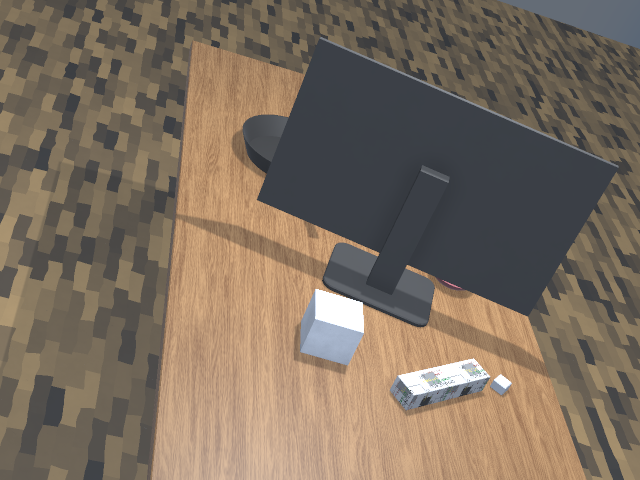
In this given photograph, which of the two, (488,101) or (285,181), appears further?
(488,101)

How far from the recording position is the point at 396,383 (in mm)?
1743

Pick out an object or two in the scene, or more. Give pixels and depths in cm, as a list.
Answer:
- block (500,384): 185.5 cm
- monitor (426,188): 185.2 cm

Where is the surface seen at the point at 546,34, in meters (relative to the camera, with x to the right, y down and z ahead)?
(1.394, -1.265, 6.268)

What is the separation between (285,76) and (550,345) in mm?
1426

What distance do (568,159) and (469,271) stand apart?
0.968 ft

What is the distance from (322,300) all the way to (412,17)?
4135 millimetres

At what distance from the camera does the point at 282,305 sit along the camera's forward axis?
72.66 inches

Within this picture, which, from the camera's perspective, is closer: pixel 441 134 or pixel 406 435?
pixel 406 435

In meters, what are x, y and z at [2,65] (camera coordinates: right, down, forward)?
(-1.141, -0.627, 3.659)

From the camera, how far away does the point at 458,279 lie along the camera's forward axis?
196.3 centimetres

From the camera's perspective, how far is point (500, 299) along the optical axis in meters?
1.966

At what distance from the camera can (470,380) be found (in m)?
1.801

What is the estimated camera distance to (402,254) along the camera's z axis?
1.929 m

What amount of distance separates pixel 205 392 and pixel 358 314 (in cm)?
32.1

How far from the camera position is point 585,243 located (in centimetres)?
416.3

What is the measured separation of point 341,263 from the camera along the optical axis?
2.007 m

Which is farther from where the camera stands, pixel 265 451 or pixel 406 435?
pixel 406 435
